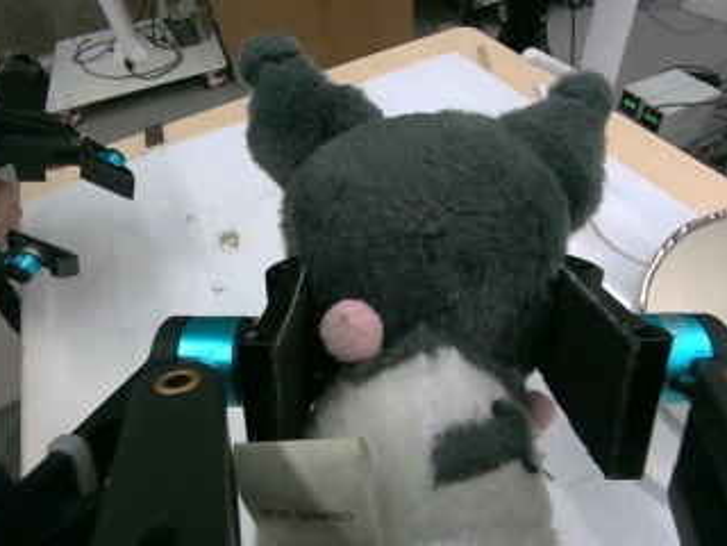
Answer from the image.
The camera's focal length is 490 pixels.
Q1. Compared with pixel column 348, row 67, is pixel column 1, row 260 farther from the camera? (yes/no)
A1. No.

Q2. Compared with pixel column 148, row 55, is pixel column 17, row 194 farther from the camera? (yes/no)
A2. No.

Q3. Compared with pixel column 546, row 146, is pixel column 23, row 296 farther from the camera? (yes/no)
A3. Yes.

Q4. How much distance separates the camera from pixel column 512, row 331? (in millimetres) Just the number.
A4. 89

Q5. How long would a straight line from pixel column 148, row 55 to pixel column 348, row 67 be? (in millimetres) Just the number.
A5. 1652

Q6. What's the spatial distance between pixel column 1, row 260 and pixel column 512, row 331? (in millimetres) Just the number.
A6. 329

